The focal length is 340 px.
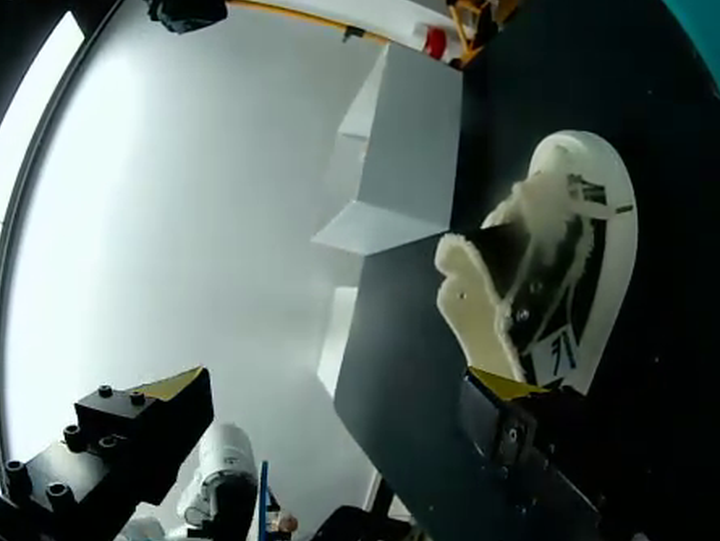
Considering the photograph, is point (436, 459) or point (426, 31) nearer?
point (436, 459)

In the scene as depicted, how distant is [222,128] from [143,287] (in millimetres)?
897

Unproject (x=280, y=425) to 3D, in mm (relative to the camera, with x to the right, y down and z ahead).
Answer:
(-395, 798, 1596)

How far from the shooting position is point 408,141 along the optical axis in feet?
1.499

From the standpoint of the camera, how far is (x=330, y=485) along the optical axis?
166.7cm

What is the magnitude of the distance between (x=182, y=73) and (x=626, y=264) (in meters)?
2.066

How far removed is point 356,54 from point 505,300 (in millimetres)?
2017

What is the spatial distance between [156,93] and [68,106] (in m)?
0.629

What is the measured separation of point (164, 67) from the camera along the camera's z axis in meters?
1.460

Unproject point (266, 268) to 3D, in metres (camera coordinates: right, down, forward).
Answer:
(-0.446, -0.010, 1.588)

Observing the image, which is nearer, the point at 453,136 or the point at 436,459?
the point at 436,459

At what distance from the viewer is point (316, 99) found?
1.668m

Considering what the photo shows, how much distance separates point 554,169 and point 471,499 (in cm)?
30.3

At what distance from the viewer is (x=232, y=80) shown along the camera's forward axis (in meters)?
1.558

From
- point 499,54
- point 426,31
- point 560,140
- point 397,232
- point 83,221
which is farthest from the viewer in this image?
point 426,31

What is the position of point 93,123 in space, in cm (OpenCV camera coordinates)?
(-148.7, -81.0, 134.7)

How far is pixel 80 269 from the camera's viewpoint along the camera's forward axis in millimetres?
1321

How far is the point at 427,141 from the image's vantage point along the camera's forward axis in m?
0.467

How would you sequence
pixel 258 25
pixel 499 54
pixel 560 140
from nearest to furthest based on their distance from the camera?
pixel 560 140 → pixel 499 54 → pixel 258 25

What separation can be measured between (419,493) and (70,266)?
185.8 cm

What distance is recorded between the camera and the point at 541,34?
0.988ft

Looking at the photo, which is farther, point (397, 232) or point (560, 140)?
point (397, 232)

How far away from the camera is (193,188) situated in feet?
4.926
